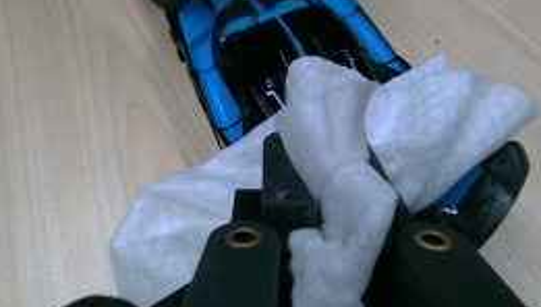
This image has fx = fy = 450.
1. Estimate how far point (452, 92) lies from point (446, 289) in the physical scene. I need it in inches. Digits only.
1.8
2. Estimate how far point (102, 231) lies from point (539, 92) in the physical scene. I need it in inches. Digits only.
6.5
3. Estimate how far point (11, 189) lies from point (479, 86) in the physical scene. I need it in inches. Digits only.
5.7
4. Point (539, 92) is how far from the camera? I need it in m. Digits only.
0.171
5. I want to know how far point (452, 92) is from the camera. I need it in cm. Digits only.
9.0
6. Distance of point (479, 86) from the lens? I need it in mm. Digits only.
94
